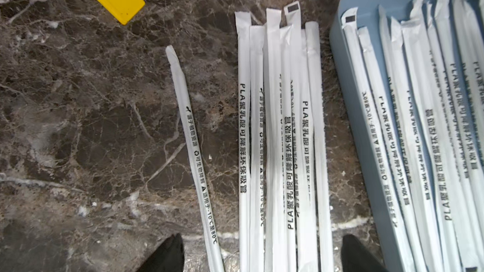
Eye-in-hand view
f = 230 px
Is the marble at a distance of less than 4 inches from the tips of the gripper fingers? Yes or no?
Answer:
no
